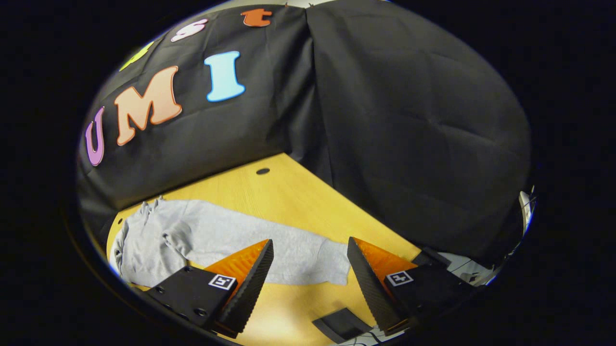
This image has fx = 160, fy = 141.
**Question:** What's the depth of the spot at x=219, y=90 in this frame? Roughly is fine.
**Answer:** Roughly 19 inches.

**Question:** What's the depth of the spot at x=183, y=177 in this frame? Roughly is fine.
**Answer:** Roughly 20 inches.

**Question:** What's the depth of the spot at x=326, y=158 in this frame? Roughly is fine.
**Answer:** Roughly 36 inches.

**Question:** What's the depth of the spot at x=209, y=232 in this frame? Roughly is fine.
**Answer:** Roughly 11 inches.

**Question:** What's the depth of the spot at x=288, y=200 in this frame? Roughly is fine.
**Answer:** Roughly 15 inches.

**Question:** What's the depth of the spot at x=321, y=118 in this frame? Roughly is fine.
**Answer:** Roughly 32 inches.

